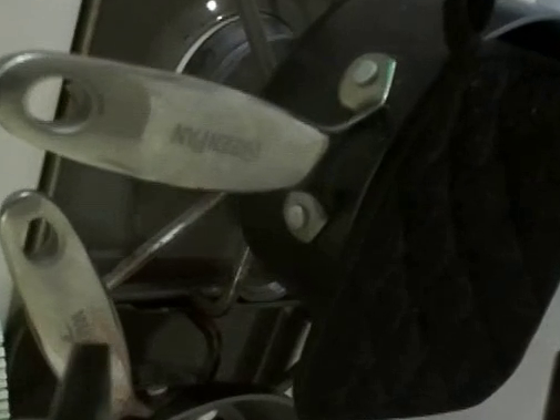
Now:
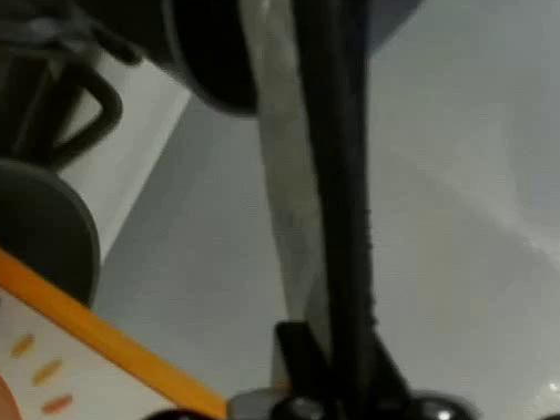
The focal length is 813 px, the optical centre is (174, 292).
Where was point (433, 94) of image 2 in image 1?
out of view
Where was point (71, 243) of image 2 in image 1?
out of view
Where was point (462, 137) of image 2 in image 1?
out of view
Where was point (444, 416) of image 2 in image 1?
on the gripper
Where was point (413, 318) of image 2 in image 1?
out of view
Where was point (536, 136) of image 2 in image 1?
out of view
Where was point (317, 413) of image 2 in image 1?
on the gripper
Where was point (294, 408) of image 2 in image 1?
on the gripper
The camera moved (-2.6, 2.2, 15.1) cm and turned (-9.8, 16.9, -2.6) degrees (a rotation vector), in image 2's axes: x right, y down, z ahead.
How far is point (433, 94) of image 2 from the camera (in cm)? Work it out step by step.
Same point in image 1: out of view, so can't triangulate
Depth by eye ≈ 38.9 cm
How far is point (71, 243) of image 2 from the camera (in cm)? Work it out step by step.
Same point in image 1: out of view, so can't triangulate
Depth by eye ≈ 31.8 cm
